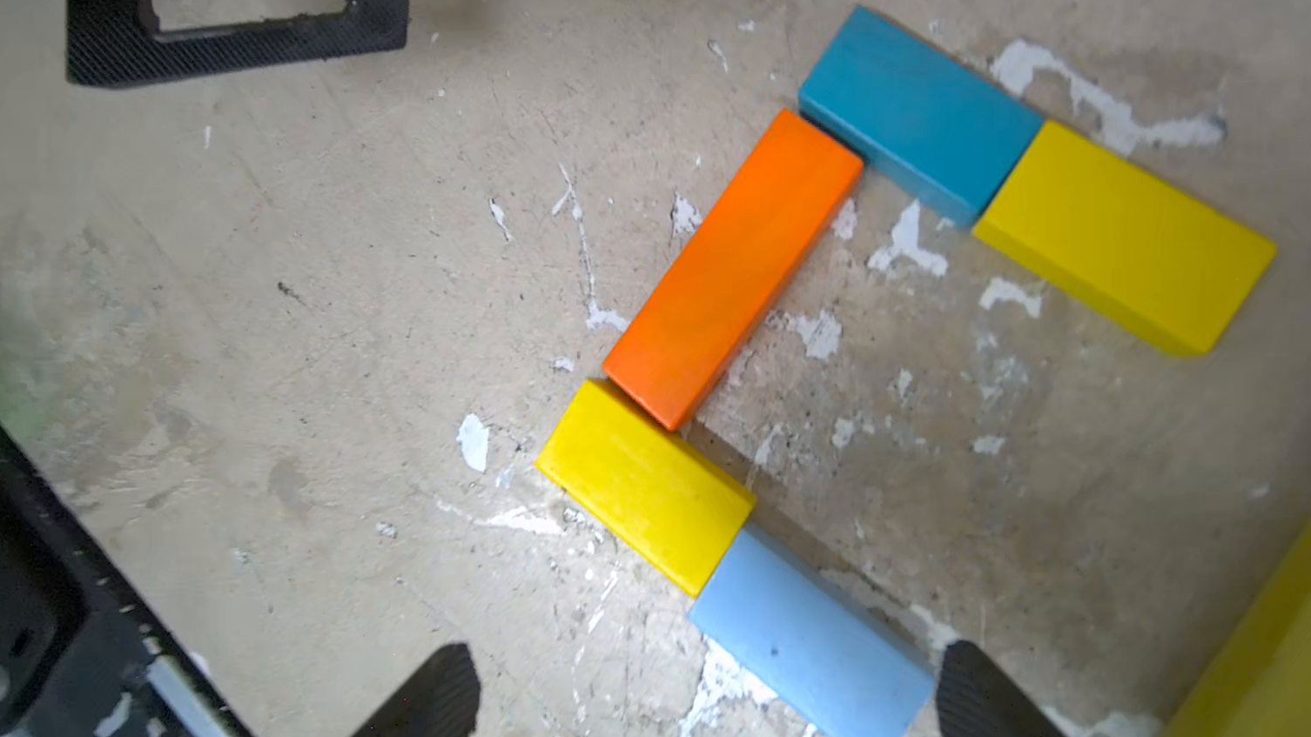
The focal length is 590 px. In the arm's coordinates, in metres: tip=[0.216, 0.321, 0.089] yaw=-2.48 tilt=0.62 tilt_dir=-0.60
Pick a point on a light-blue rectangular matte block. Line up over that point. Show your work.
Light-blue rectangular matte block: pixel (810, 645)
Spot straight below the gripper: (754, 575)
Gap right in the picture ≈ 0.015 m
Gap up in the picture ≈ -0.015 m
Picture right, in the arm's axes = (cos(yaw), sin(yaw)) = (cos(-2.48), sin(-2.48)) = (-0.789, -0.614)
Picture up, in the arm's axes = (-sin(yaw), cos(yaw)) = (0.614, -0.789)
Move = gap right × picture right + gap up × picture up = 0.015 × (-0.789, -0.614) + (-0.015) × (0.614, -0.789) = (-0.021, 0.003) m
Goal = tip + move = (0.216, 0.321) + (-0.021, 0.003) = (0.195, 0.324) m
Distance to move = √((-0.021)² + 0.003²) = 0.021 m
Lined up to begin with (within 0.02 m)? 0.021 ≥ 0.02, so no
